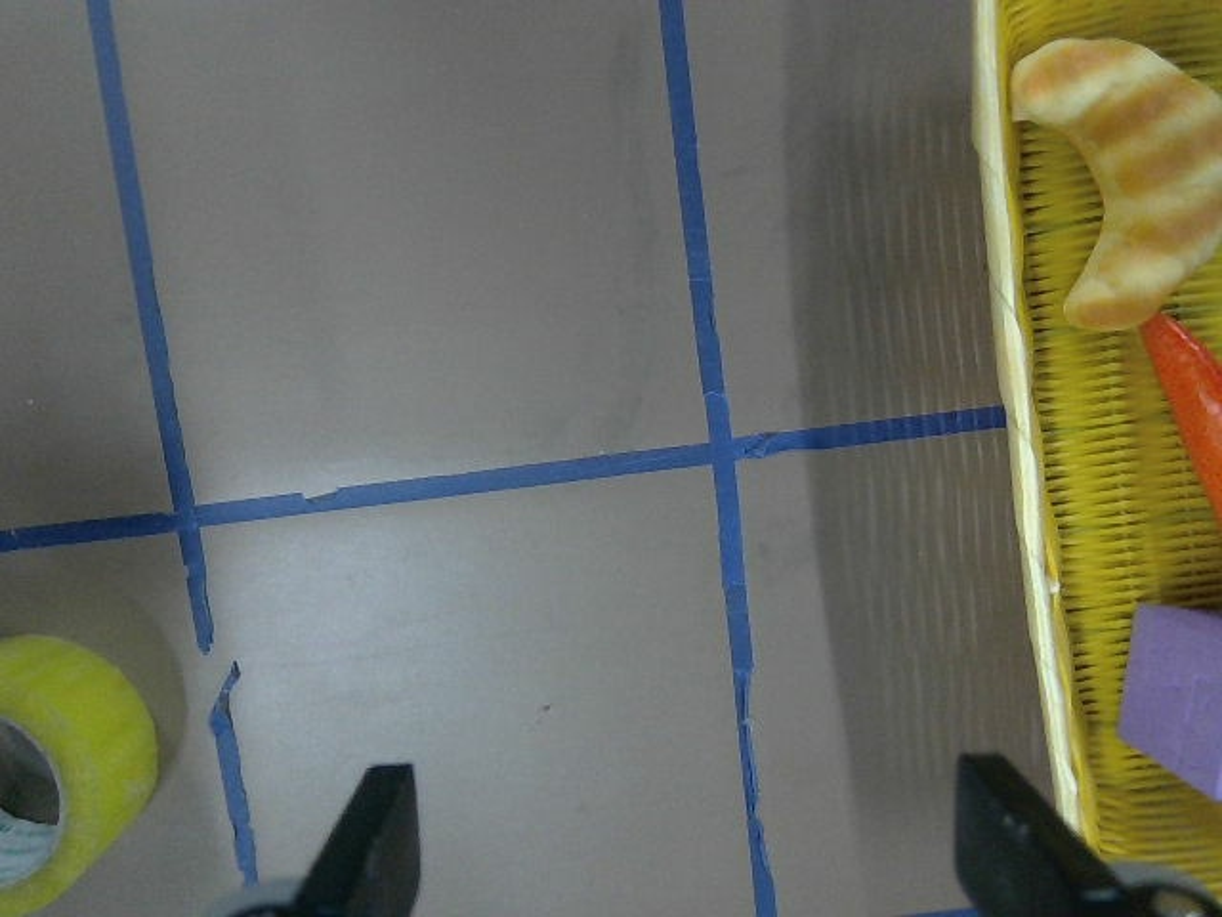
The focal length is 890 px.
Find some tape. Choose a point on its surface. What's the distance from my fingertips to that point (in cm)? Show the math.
Where the fingertips would meet: pixel (681, 780), depth ≈ 16.0 cm
Tape: pixel (67, 763), depth ≈ 36.1 cm
Ahead = object depth − fingertip depth = 36.1 − 16.0 = 20.1 cm
Right of the fingertips ≈ -23.5 cm
Down from the fingertips ≈ 6.6 cm
Total distance = √(ahead² + right² + down²) = √(20.1² + (-23.5)² + 6.6²) = 31.6 cm
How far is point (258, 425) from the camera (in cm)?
39.2
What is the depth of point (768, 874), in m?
0.41
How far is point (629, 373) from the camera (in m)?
0.39
